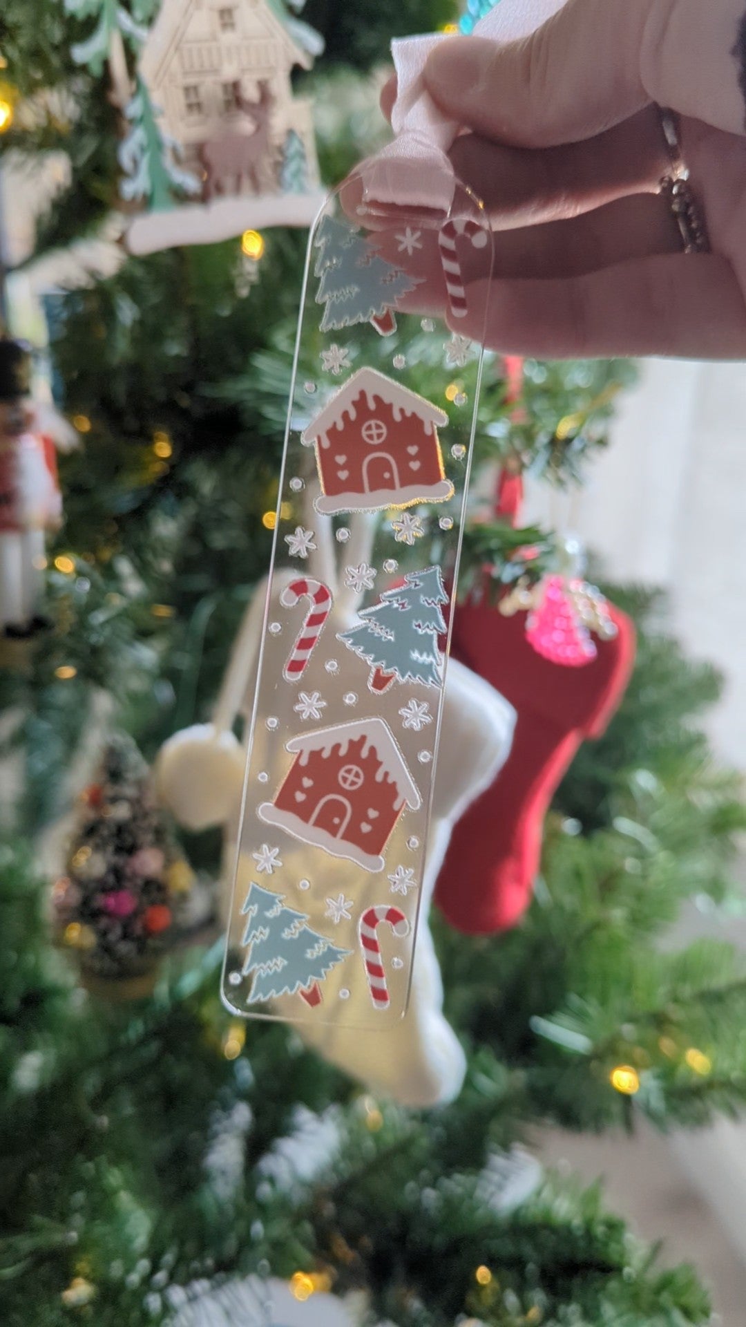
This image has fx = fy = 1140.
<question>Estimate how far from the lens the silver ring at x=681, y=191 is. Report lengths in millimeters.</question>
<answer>194 mm</answer>
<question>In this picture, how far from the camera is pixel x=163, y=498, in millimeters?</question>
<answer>310 mm</answer>
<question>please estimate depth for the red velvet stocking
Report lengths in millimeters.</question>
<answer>339 mm</answer>
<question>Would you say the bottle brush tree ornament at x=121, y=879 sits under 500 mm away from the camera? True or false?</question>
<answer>true</answer>
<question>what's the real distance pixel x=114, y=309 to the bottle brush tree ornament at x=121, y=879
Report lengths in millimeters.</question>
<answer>159 mm</answer>
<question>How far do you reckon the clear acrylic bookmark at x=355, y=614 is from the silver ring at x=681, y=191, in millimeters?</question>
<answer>91 mm</answer>
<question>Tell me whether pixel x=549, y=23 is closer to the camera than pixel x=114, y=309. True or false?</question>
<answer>true</answer>
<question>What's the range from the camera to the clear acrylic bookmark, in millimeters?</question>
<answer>190 mm</answer>
